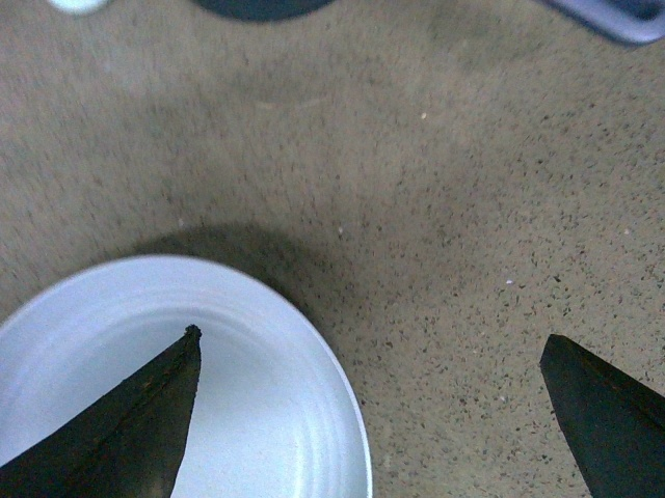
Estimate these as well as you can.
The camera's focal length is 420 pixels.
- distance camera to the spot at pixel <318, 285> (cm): 24.0
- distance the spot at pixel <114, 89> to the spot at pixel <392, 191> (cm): 20.0
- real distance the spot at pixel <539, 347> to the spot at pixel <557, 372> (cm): 14.6
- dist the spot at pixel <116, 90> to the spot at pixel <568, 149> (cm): 29.4
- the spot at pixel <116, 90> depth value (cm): 27.7
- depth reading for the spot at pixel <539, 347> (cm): 22.6
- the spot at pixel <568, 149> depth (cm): 24.8
